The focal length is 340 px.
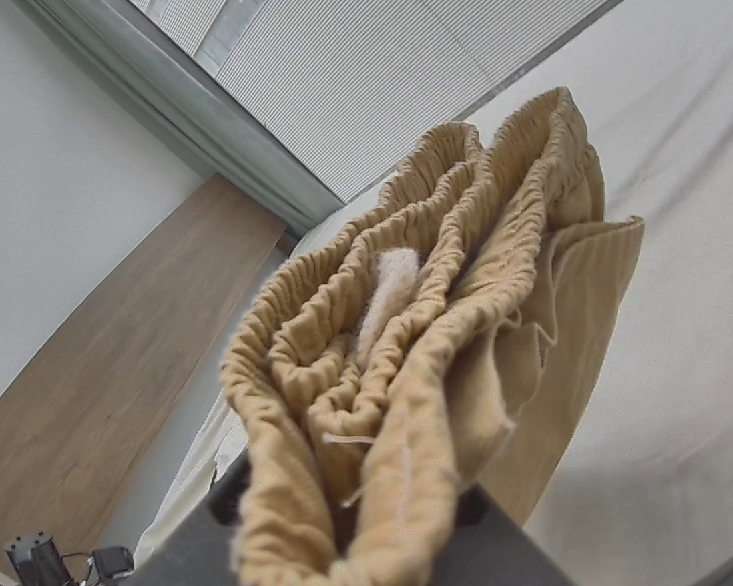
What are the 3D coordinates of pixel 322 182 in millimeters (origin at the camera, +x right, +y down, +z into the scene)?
(-179, -448, 1358)

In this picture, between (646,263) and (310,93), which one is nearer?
(646,263)

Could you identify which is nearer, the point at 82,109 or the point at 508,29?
the point at 508,29

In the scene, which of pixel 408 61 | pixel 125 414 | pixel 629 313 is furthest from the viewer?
pixel 408 61

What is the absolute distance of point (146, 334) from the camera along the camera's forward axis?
92.8cm

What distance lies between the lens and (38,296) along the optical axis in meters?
0.77

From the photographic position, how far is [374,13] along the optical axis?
2.866 feet

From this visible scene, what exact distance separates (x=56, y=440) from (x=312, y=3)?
1.50 meters

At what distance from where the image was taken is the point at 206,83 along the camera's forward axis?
3.679 feet

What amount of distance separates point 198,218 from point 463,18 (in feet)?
3.81

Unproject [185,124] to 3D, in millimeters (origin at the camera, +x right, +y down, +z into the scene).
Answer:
(-711, -635, 1135)

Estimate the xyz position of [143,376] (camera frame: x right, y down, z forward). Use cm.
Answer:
(-62.1, 26.2, 88.1)

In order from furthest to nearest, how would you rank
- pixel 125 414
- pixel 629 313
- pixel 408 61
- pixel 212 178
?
pixel 212 178, pixel 408 61, pixel 125 414, pixel 629 313

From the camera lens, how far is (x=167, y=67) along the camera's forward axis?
98.3 centimetres

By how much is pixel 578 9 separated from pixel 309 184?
44.78 inches

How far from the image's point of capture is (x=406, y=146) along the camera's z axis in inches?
46.04

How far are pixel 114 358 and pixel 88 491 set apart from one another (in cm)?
36.5

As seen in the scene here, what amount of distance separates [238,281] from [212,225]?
244 millimetres

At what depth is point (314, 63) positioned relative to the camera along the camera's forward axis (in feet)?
3.39

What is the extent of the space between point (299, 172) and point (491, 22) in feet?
2.87

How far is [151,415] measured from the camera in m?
0.86

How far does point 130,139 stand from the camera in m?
1.14

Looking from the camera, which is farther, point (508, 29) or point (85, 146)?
point (85, 146)
